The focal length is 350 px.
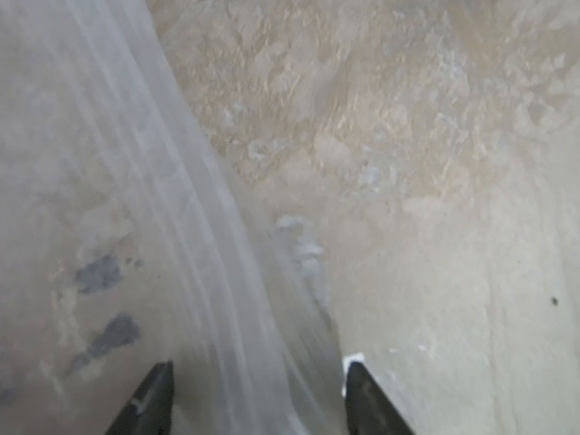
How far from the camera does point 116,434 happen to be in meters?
0.072

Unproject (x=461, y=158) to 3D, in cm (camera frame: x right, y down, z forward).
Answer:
(5.2, -1.8, 11.2)

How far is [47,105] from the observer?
0.093m

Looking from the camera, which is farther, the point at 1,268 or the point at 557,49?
the point at 557,49

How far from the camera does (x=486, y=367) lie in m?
0.113

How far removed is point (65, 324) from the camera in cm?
9.4

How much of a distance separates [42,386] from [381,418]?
8.6cm

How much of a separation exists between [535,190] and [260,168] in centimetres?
8.6

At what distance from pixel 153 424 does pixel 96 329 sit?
0.032 m

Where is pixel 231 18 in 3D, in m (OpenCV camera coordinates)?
(-0.018, -0.057, 0.101)

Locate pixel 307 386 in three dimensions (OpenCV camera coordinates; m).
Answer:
(0.004, 0.044, 0.105)

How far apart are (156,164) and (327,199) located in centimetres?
5.1

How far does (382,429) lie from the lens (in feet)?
0.249

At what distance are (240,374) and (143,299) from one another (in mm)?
33

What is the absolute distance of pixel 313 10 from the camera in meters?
0.104

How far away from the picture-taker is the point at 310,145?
0.342 feet

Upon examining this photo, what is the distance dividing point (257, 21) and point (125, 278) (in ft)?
0.265

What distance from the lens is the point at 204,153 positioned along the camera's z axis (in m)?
0.100

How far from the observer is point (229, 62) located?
0.101 m
